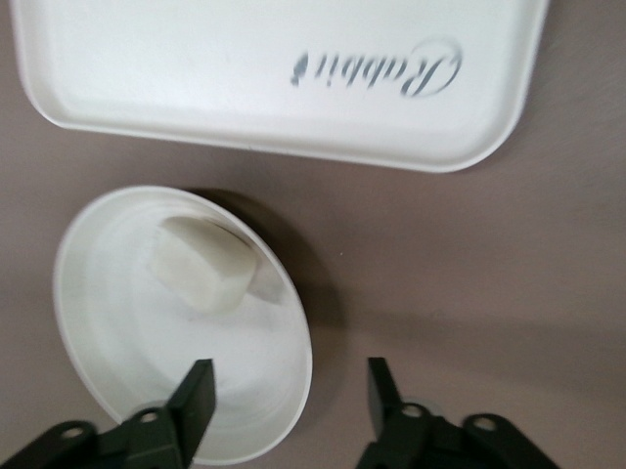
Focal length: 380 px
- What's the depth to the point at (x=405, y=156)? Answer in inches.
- About 7.9 inches from the camera.
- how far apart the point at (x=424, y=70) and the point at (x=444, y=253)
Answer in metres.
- ~0.096 metres
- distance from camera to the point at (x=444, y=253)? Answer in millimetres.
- It's 209 millimetres away.
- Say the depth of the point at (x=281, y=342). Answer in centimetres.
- It's 24.9 centimetres away.
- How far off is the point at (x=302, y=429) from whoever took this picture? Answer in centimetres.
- Around 26.9 centimetres.
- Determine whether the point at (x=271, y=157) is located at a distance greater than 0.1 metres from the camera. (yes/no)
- yes
